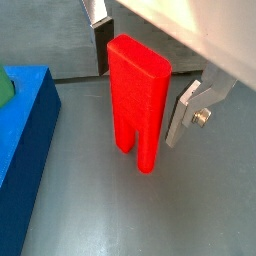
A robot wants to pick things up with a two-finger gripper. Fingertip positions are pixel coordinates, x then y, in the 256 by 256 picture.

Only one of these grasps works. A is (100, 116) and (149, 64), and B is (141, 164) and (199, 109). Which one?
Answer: A

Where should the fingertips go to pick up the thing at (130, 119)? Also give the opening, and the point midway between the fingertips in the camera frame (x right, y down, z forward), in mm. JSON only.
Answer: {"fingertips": [[99, 81], [179, 109]], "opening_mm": 72, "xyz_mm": [10, -22, 134]}

